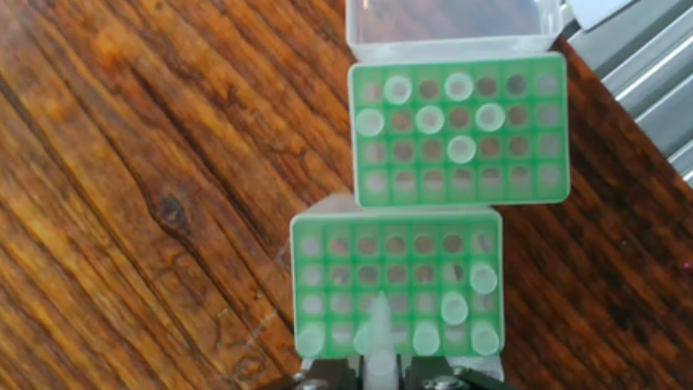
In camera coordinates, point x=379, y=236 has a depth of 40.8cm.
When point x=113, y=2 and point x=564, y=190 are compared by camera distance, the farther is point x=113, y=2.
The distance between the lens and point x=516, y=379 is 54.8cm.
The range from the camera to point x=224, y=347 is 57.2cm.
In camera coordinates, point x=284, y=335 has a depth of 56.5cm.
